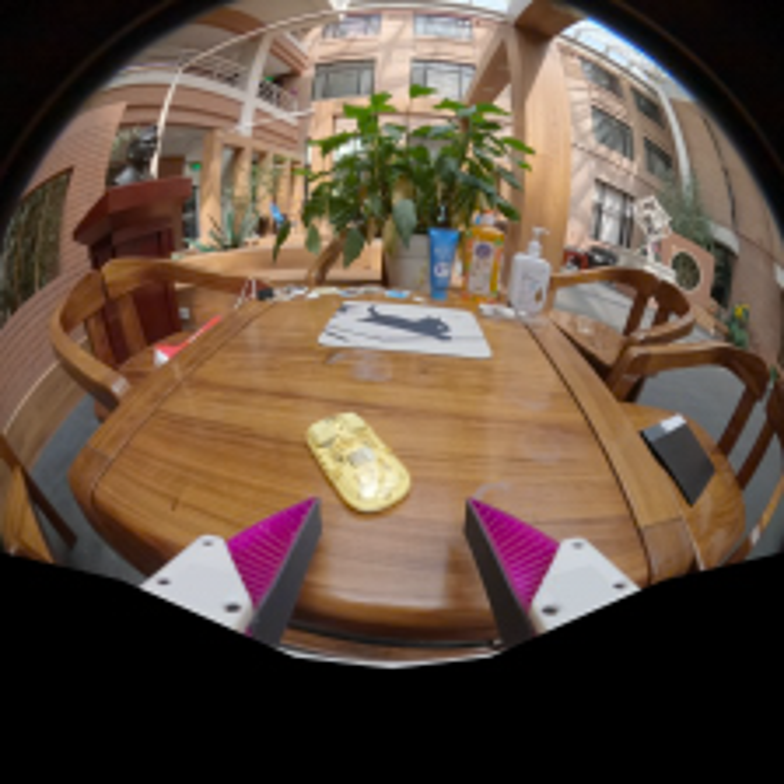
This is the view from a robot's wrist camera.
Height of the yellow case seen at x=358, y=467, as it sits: 0.6in
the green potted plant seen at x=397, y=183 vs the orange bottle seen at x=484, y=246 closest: the orange bottle
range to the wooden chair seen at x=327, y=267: 42.3in
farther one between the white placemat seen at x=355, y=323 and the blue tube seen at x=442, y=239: the blue tube
